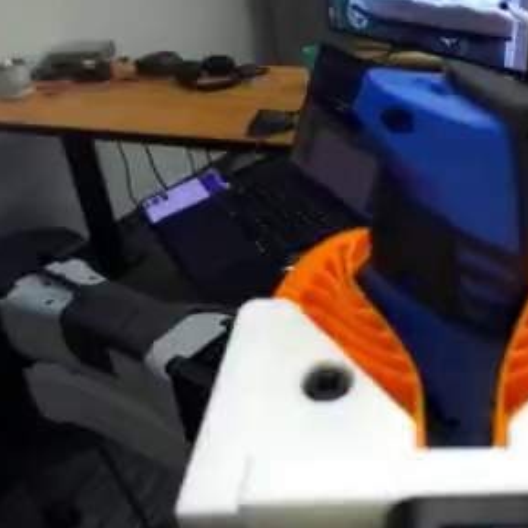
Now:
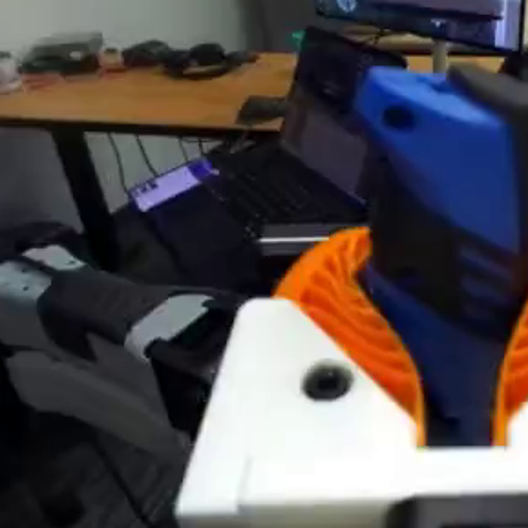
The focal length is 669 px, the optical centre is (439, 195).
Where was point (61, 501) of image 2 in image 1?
[60, 506]
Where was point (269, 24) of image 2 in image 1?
[280, 38]
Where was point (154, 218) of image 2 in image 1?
[163, 230]
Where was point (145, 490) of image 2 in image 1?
[147, 496]
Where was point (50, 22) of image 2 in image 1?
[64, 30]
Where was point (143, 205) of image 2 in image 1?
[154, 217]
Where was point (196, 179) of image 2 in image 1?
[206, 192]
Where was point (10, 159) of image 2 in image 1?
[19, 164]
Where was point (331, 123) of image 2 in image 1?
[342, 141]
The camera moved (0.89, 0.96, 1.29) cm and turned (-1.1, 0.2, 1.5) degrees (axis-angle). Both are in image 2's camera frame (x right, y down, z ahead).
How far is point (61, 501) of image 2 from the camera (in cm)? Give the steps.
Same point in image 1: (60, 506)
Lens distortion: small
Corrected for the turn = (60, 506) rotated by (1.1, -0.2, -1.5) degrees = (68, 501)
Disparity in x = 68 - 61 = 7 px, too small to triangulate
Depth by eye ~ 158.9 cm
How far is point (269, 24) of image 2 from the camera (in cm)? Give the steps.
Same point in image 1: (280, 38)
Lens distortion: small
Corrected for the turn = (280, 38) rotated by (1.1, -0.2, -1.5) degrees = (273, 29)
Disparity in y = 29 - 24 = 5 px, too small to triangulate
Depth by eye ~ 330.9 cm
